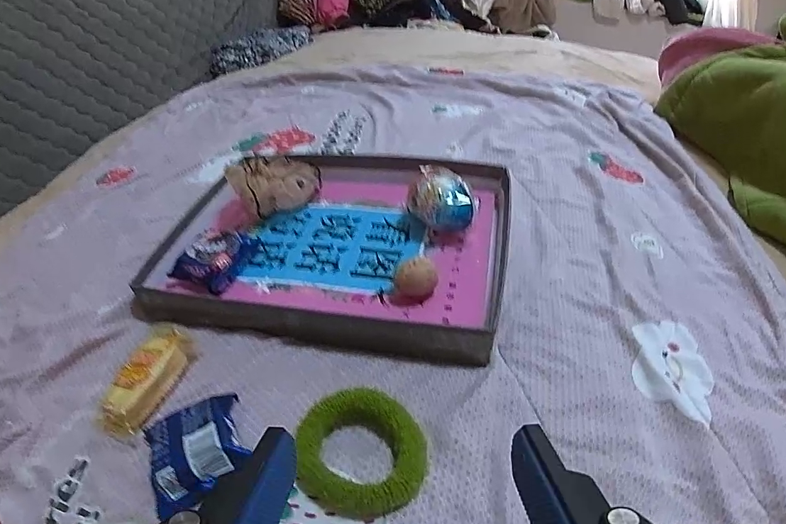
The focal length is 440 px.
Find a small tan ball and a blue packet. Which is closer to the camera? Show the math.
Small tan ball: pixel (416, 279), depth: about 31.5 cm
Blue packet: pixel (196, 448), depth: about 21.3 cm
Compare the depths: 21.3 < 31.5
Closer to the camera: blue packet
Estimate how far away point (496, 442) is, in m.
0.243
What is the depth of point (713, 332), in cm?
29.0
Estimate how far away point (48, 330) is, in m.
0.312
